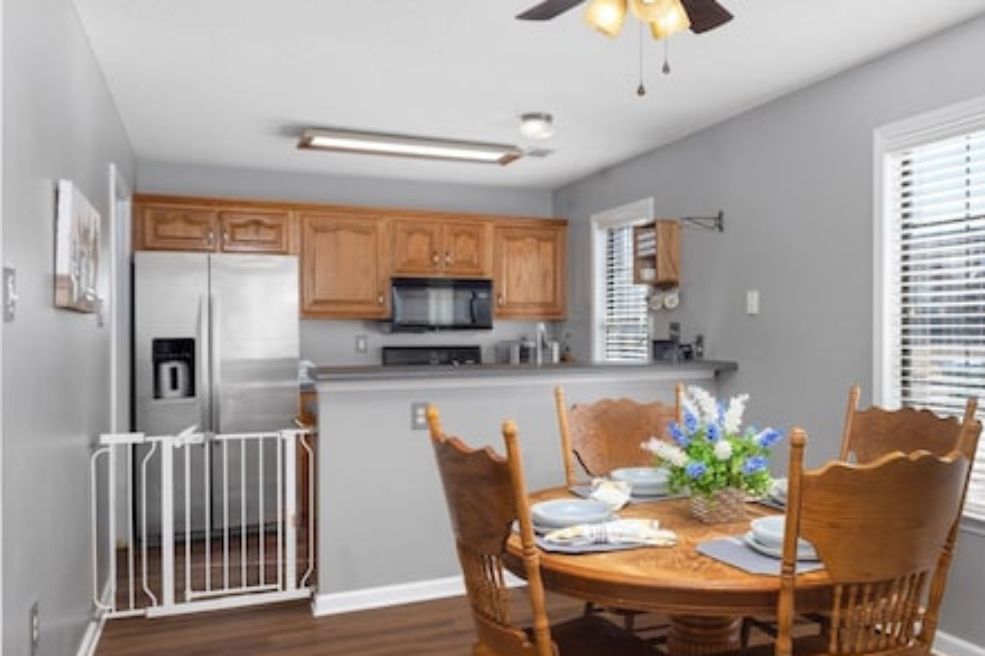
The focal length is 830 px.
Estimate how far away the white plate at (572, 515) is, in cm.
223.2
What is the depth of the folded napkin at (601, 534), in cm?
205.7
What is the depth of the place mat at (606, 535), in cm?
198.0
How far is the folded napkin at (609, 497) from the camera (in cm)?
243.7
